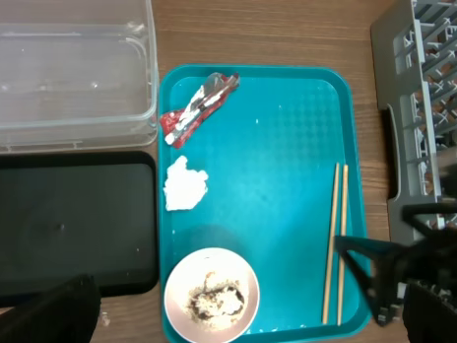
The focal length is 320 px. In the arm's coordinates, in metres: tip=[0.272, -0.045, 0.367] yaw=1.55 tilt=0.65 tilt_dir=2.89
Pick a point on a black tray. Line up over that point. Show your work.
Black tray: at (47, 220)
Going straight down, the gripper lands at: (207, 248)
Offset right in the picture ≈ -0.214 m
Offset up in the picture ≈ 0.034 m
Picture right, in the arm's axes = (cos(yaw), sin(yaw)) = (cos(1.55), sin(1.55)) = (0.021, 1.000)
Picture up, in the arm's axes = (-sin(yaw), cos(yaw)) = (-1.000, 0.021)
Move = offset right × picture right + offset up × picture up = -0.214 × (0.021, 1.000) + 0.034 × (-1.000, 0.021) = (-0.038, -0.213) m
New position = tip + move = (0.272, -0.045) + (-0.038, -0.213) = (0.234, -0.258) m
Length of the move = √((-0.038)² + (-0.213)²) = 0.216 m
Lined up before the move (within 0.02 m)? 0.216 ≥ 0.02, so no
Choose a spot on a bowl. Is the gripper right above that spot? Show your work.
Bowl: at (216, 260)
Going straight down, the gripper lands at: (207, 248)
Offset right in the picture ≈ 0.014 m
Offset up in the picture ≈ -0.017 m
Picture right, in the arm's axes = (cos(yaw), sin(yaw)) = (cos(1.55), sin(1.55)) = (0.021, 1.000)
Picture up, in the arm's axes = (-sin(yaw), cos(yaw)) = (-1.000, 0.021)
Move = offset right × picture right + offset up × picture up = 0.014 × (0.021, 1.000) + (-0.017) × (-1.000, 0.021) = (0.017, 0.014) m
New position = tip + move = (0.272, -0.045) + (0.017, 0.014) = (0.289, -0.031) m
Length of the move = √(0.017² + 0.014²) = 0.022 m
Lined up (within 0.02 m)? 0.022 ≥ 0.02, so no
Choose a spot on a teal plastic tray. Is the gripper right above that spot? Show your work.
Teal plastic tray: at (270, 143)
Going straight down, the gripper lands at: (207, 248)
Offset right in the picture ≈ 0.094 m
Offset up in the picture ≈ 0.159 m
Picture right, in the arm's axes = (cos(yaw), sin(yaw)) = (cos(1.55), sin(1.55)) = (0.021, 1.000)
Picture up, in the arm's axes = (-sin(yaw), cos(yaw)) = (-1.000, 0.021)
Move = offset right × picture right + offset up × picture up = 0.094 × (0.021, 1.000) + 0.159 × (-1.000, 0.021) = (-0.157, 0.097) m
New position = tip + move = (0.272, -0.045) + (-0.157, 0.097) = (0.115, 0.052) m
Length of the move = √((-0.157)² + 0.097²) = 0.185 m
Lined up (within 0.02 m)? 0.185 ≥ 0.02, so no
